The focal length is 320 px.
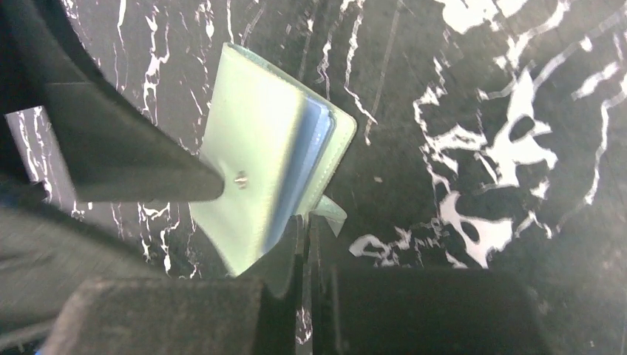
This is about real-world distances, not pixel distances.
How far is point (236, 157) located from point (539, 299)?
14.1 centimetres

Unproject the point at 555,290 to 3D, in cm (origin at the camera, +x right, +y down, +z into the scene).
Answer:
(8.8, 4.0, 11.6)

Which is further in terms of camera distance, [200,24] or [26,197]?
[200,24]

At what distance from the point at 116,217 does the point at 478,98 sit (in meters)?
0.324

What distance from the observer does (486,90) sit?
113 millimetres

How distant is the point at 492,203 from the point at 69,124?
187mm

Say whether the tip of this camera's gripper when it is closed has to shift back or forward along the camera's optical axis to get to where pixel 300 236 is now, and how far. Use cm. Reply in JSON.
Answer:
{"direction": "back", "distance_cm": 3.5}

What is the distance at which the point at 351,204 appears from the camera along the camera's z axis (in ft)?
0.510

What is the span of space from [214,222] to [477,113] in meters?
0.138

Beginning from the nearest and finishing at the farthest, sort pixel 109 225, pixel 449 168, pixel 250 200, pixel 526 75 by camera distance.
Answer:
1. pixel 526 75
2. pixel 449 168
3. pixel 250 200
4. pixel 109 225

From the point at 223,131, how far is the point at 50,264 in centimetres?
9.4

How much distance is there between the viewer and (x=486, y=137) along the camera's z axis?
0.382ft

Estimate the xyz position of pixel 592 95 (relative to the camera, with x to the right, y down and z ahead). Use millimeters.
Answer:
(86, -26, 98)

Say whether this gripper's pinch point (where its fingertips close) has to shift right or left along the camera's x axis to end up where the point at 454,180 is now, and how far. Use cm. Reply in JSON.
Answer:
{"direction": "right", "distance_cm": 5.7}

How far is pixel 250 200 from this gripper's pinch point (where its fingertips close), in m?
0.031

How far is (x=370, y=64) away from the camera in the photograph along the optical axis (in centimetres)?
13.4

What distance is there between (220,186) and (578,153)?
0.150m

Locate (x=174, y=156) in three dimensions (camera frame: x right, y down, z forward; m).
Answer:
(-0.069, -0.012, 0.158)

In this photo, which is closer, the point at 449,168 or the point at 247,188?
the point at 449,168

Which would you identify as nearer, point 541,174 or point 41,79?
point 541,174

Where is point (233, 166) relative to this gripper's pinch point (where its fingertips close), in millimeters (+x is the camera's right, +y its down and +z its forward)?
(-39, -26, 12)

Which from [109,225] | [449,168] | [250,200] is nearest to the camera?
[449,168]

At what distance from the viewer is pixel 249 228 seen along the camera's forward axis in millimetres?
156

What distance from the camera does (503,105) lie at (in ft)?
0.365

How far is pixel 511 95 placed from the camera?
0.109 metres

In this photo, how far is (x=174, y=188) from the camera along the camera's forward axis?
16.5 cm

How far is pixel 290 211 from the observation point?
0.150 m
